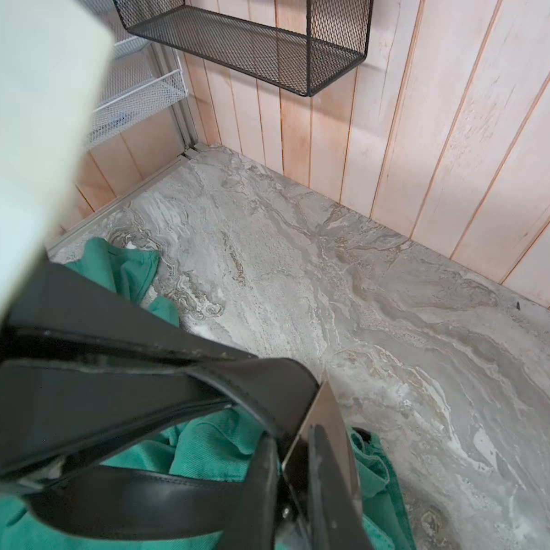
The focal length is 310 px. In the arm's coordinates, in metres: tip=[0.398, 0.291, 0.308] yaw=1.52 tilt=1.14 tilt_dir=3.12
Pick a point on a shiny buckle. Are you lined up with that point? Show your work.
Shiny buckle: at (320, 428)
Going straight down, the gripper lands at: (314, 510)
Error right in the picture ~ 0.008 m
Error up in the picture ~ 0.003 m
Picture right, in the arm's axes = (cos(yaw), sin(yaw)) = (cos(1.52), sin(1.52)) = (0.051, 0.999)
Picture up, in the arm's axes = (-sin(yaw), cos(yaw)) = (-0.999, 0.051)
Move = error right * picture right + error up * picture up = 0.008 * (0.051, 0.999) + 0.003 * (-0.999, 0.051) = (-0.003, 0.008) m
New position = tip + move = (0.398, 0.291) + (-0.003, 0.008) = (0.395, 0.299) m
Length of the move = sqrt((-0.003)**2 + 0.008**2) = 0.009 m
Lined up (within 0.02 m)? 0.009 < 0.02, so yes
